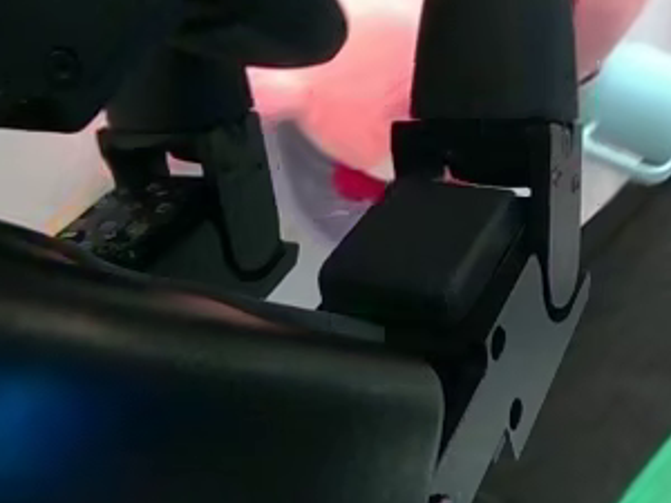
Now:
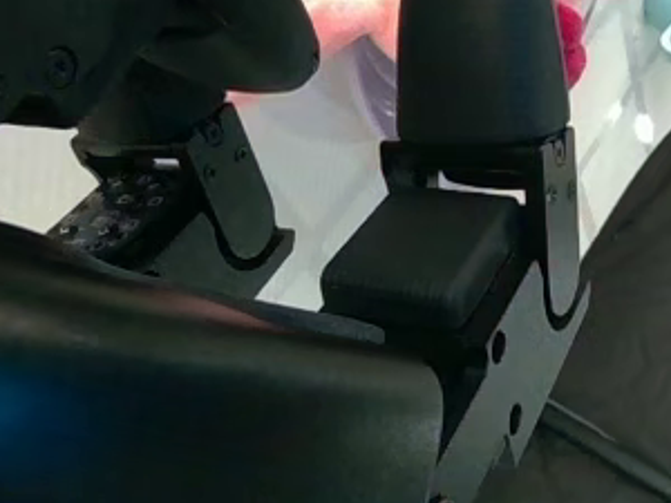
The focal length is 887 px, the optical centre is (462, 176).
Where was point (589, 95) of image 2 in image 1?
hidden
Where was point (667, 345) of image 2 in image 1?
[574, 428]
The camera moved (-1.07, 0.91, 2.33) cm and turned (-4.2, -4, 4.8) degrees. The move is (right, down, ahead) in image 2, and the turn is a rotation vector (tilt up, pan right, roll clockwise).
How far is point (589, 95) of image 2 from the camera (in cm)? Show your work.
In image 1: hidden, so can't triangulate
Depth ≈ 58.8 cm
